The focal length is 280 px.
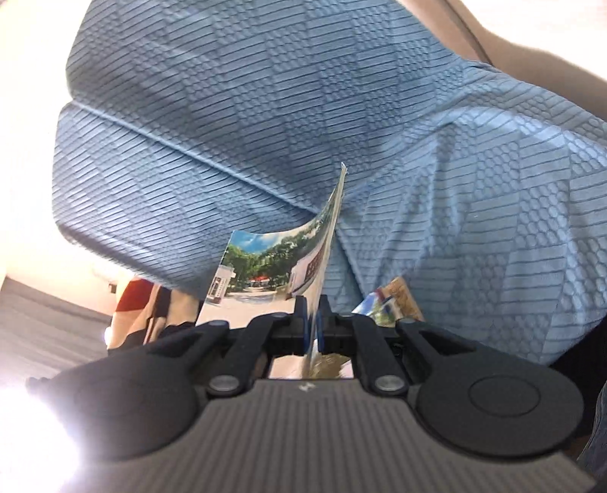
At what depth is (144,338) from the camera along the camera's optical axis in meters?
0.64

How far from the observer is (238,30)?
0.29 meters

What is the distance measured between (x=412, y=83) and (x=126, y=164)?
476mm

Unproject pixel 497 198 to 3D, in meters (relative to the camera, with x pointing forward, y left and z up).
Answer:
(0.244, -0.197, 0.039)

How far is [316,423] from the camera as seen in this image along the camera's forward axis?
1.79 inches

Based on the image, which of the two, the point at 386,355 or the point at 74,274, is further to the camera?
the point at 74,274

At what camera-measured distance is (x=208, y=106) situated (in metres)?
0.34

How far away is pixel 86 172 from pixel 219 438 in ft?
1.78

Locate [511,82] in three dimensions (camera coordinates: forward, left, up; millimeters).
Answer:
(243, -252, 192)

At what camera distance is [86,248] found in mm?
504

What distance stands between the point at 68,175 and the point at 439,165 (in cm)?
62.5

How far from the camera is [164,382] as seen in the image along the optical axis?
5.3cm

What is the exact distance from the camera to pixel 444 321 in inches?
10.15

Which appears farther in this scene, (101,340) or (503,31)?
(101,340)

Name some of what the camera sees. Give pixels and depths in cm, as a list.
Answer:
- photo booklet (265, 273): 21.5 cm

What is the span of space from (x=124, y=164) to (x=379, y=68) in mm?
430

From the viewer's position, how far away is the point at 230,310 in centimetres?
21.0

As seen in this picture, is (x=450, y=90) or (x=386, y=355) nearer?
(x=386, y=355)
